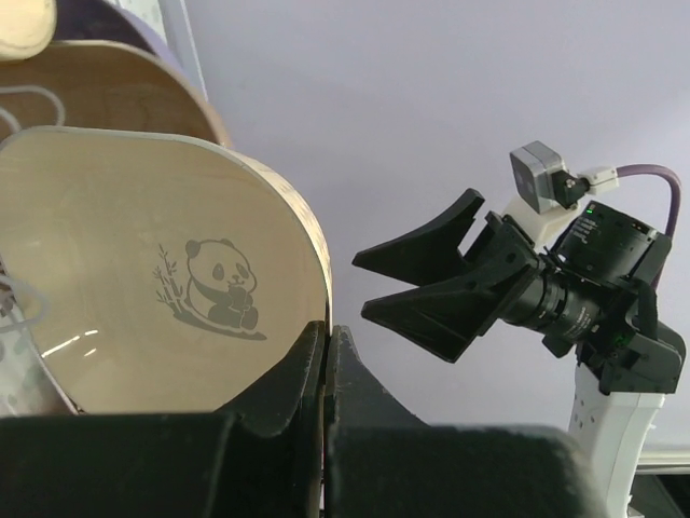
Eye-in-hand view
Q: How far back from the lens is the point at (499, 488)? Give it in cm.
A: 3.1 cm
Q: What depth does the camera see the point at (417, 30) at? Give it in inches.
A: 20.1 in
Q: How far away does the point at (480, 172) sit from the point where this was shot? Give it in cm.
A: 58.0 cm
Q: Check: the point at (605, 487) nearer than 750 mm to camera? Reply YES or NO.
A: YES
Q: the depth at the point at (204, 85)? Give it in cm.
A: 54.7 cm
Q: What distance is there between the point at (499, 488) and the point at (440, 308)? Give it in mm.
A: 281 mm
